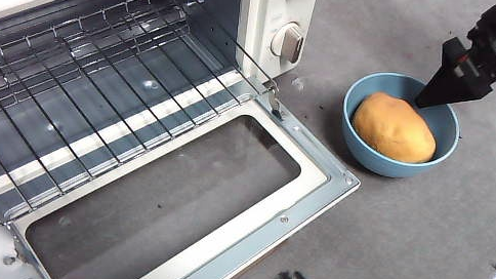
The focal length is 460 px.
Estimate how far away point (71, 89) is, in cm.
46.4
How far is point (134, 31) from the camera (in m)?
0.511
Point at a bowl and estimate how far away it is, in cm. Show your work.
Position in the image: (440, 118)
Edges: (342, 125), (458, 125)
Apparent size = 458 - 342 = 116 px
True size ≈ 11.9 cm
Distance = focal length · true size / apparent size = 460 · 11.9 / 116 = 47.2 cm
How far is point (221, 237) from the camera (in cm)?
38.7
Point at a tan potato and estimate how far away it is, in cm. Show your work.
Position in the image: (387, 123)
Edges: (364, 100), (425, 161)
Apparent size = √((425 - 364)² + (161 - 100)²) = 86 px
True size ≈ 8.9 cm
Distance = focal length · true size / apparent size = 460 · 8.9 / 86 = 47.6 cm
